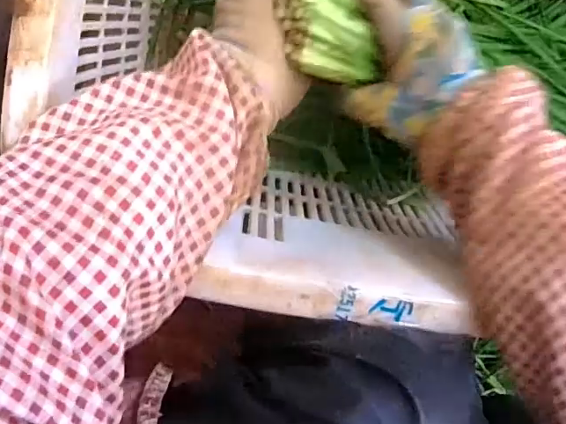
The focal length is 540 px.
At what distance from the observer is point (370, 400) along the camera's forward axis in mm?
243

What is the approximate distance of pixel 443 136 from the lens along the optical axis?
313 mm

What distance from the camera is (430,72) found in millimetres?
317

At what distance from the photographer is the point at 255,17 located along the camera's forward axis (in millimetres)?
303

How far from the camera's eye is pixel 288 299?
306 millimetres

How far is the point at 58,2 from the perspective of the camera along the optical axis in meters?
0.250
